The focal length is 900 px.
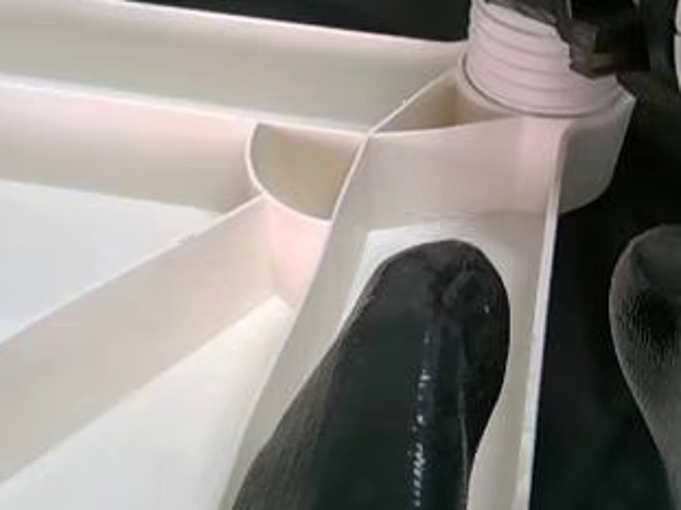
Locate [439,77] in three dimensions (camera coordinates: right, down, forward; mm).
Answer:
(30, -55, 269)

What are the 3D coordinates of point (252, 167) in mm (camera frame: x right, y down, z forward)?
(-24, -24, 249)

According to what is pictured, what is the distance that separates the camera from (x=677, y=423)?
0.257ft

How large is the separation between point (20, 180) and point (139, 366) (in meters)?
0.093

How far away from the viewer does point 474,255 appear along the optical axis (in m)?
0.097

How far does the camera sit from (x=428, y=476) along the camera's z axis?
0.064 metres

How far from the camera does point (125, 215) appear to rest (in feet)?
0.854

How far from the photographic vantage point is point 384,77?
0.899 feet

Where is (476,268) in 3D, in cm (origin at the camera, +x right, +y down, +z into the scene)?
(1.4, 0.1, 9.3)

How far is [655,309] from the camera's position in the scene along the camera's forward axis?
81 mm

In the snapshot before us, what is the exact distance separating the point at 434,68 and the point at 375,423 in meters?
0.220

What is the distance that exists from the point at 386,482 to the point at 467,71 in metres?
0.217

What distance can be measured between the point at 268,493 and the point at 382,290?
27 millimetres

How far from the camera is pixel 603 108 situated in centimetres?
25.6

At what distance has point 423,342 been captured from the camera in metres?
0.076

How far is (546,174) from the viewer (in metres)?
0.259
